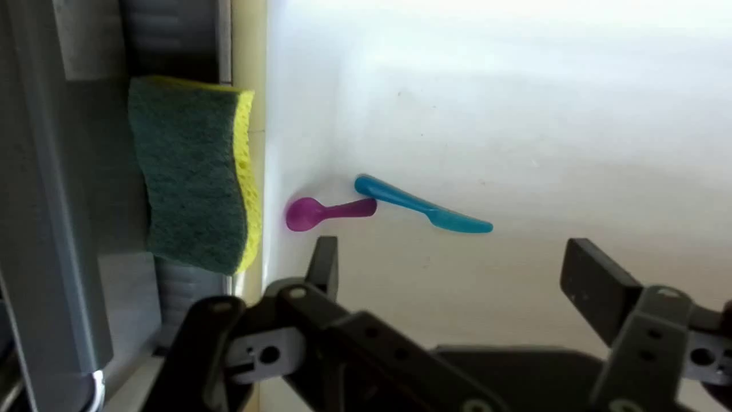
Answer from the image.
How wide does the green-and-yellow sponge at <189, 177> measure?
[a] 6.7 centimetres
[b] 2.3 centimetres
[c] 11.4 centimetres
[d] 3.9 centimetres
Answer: [a]
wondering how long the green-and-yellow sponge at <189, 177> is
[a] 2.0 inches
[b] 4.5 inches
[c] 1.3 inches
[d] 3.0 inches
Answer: [b]
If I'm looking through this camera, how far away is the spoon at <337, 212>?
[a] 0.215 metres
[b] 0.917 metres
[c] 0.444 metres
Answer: [c]
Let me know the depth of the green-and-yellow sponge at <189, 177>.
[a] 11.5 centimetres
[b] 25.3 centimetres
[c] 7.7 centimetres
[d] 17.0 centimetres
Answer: [b]
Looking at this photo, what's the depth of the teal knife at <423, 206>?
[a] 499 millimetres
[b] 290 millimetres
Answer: [a]
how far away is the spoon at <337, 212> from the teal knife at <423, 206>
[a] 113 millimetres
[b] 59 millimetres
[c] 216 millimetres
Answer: [a]
